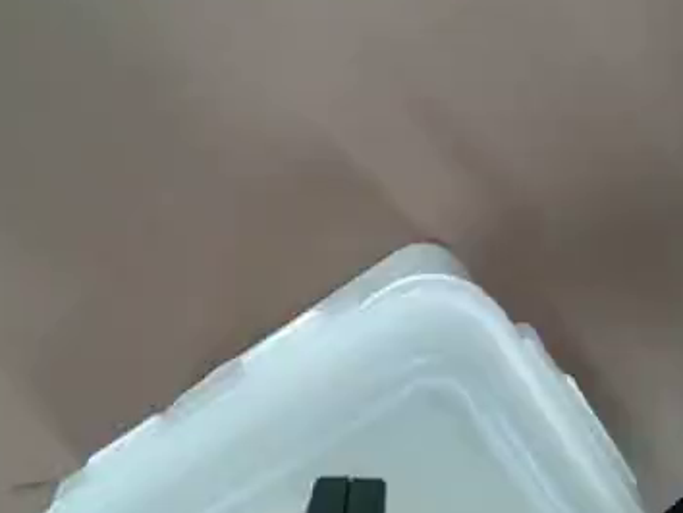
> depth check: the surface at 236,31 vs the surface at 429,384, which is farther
The surface at 236,31.
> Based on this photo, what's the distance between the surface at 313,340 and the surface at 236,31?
~146 millimeters.
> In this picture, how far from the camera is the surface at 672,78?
~263 millimeters.
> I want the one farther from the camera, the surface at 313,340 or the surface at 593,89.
The surface at 593,89.
